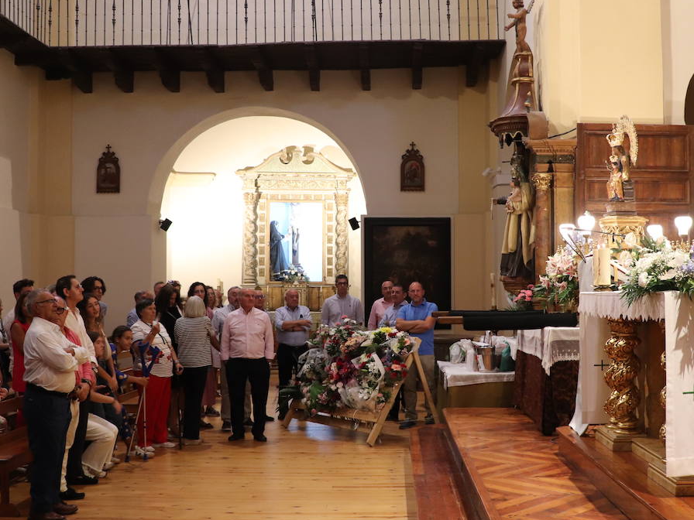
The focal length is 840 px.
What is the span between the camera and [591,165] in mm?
7797

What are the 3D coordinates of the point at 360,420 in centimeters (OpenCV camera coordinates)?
(13, 150, 780)

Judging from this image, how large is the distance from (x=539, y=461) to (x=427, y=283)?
6.73m

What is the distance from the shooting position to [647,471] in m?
4.09

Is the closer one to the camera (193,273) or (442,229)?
(442,229)

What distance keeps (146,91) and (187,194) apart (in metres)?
3.61

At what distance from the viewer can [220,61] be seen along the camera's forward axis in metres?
12.1

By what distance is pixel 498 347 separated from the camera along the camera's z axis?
819 centimetres

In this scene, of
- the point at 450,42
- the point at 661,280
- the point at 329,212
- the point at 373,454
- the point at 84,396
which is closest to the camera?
the point at 661,280

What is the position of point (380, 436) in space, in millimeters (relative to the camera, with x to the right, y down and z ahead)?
(329, 1720, 8124)

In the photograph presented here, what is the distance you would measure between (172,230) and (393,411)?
8075 millimetres

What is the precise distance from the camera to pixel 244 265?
1583cm

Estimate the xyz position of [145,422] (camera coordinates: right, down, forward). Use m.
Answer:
(-1.77, 1.43, 7.38)

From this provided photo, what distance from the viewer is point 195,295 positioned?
829 centimetres

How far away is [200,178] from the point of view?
628 inches

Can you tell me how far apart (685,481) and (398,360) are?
4165 mm

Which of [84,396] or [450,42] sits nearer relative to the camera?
[84,396]

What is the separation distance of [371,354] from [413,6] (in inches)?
272

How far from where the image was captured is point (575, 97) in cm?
812

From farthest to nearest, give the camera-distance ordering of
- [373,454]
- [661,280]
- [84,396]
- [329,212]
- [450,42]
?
[329,212]
[450,42]
[373,454]
[84,396]
[661,280]

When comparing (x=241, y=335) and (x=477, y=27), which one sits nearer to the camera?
(x=241, y=335)

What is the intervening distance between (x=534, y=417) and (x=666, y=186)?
274 cm

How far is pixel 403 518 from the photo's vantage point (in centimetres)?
528
